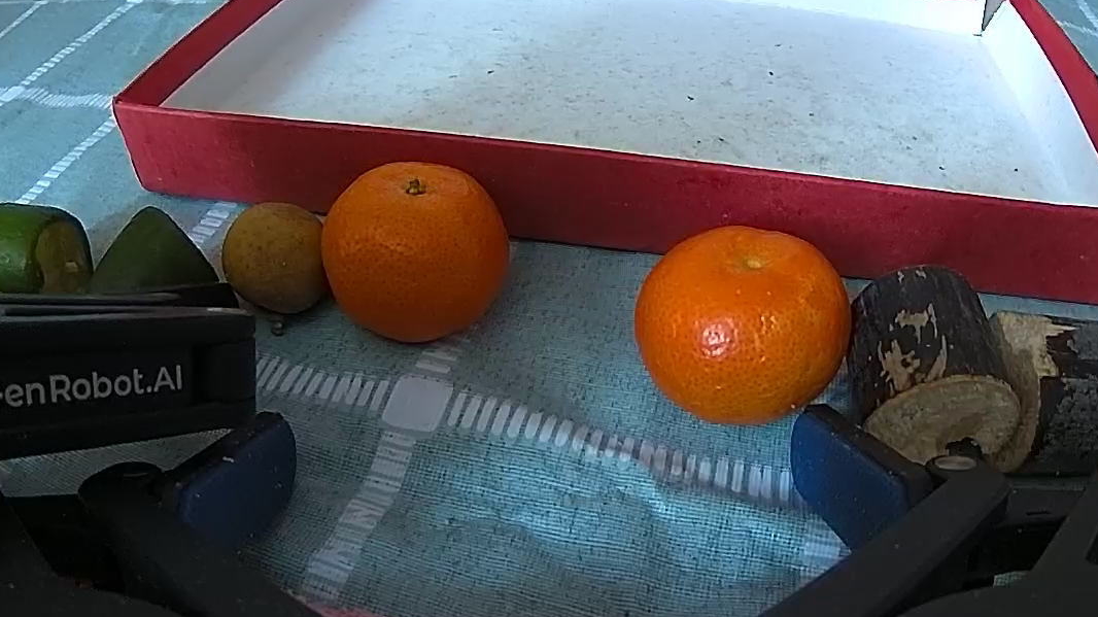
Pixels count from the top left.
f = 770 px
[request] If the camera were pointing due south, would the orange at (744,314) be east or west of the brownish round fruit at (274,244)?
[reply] west
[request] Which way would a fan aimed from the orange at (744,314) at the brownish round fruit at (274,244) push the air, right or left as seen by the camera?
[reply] left
